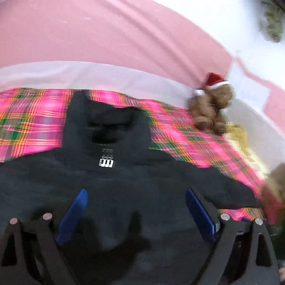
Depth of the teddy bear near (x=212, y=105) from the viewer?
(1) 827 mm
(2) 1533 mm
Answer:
(1) 827 mm
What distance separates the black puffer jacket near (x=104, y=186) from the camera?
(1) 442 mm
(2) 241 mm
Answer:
(2) 241 mm
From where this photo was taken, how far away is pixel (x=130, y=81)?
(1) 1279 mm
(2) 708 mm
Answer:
(2) 708 mm
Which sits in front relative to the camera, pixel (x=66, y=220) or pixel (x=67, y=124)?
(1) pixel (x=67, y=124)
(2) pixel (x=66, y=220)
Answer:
(2) pixel (x=66, y=220)
